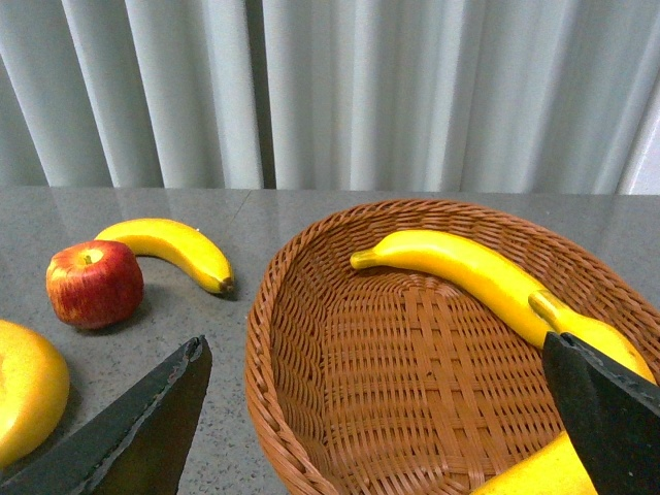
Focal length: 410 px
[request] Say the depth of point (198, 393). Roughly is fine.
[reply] 0.09 m.
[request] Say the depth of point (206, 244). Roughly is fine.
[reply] 0.40 m.
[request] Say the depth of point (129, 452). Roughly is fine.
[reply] 0.07 m.
